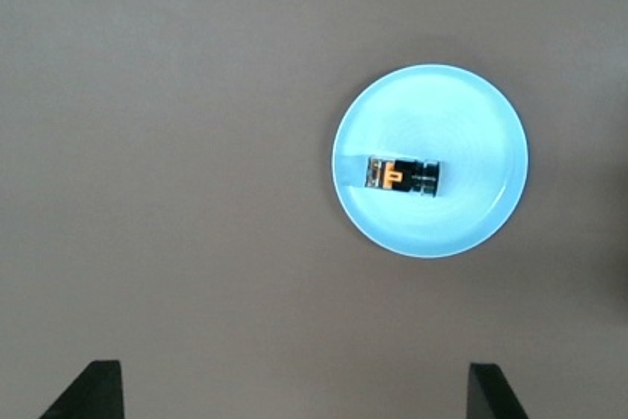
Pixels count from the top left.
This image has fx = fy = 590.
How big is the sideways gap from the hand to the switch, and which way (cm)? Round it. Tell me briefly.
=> About 8 cm right.
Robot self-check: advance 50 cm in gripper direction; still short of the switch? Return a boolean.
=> false
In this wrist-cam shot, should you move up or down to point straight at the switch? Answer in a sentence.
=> The answer is up.
